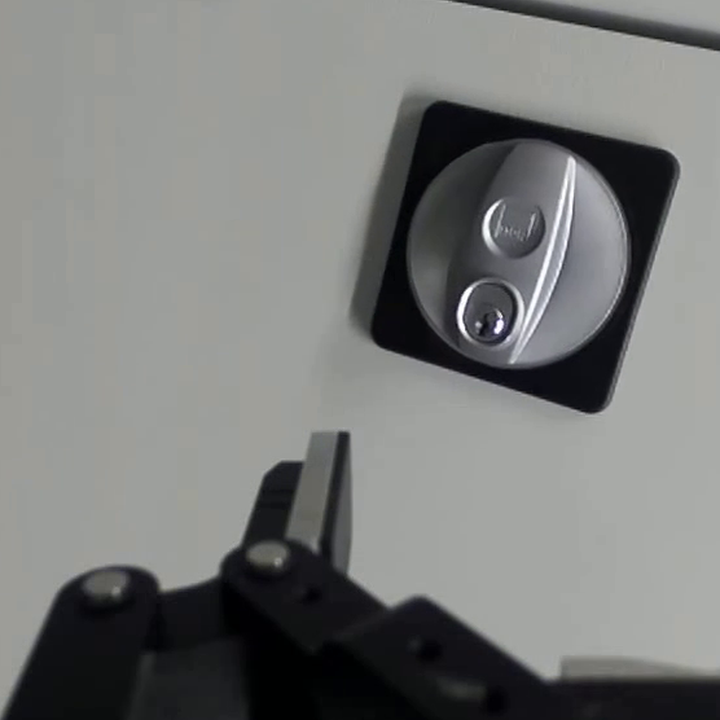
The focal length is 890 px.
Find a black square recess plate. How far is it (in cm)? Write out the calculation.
Position in the image: (573, 382)
Edges: (480, 379), (556, 127)
Size in pixels = sqrt((556 - 480)^2 + (379 - 127)^2) = 263 px
Actual size: about 8.6 cm
Depth = focal length * actual size / size in pixels = 890 * 8.6 / 263 = 29.1 cm
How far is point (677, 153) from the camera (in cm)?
28.0
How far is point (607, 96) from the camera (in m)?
0.28
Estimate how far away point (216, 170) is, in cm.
33.2
